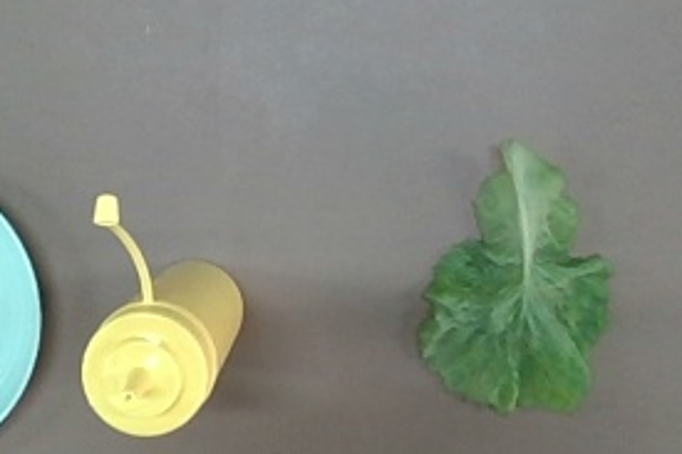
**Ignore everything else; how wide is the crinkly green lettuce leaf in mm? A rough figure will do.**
107 mm

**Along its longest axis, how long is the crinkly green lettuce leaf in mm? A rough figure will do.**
155 mm end to end.

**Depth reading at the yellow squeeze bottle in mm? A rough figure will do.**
Maybe 448 mm.

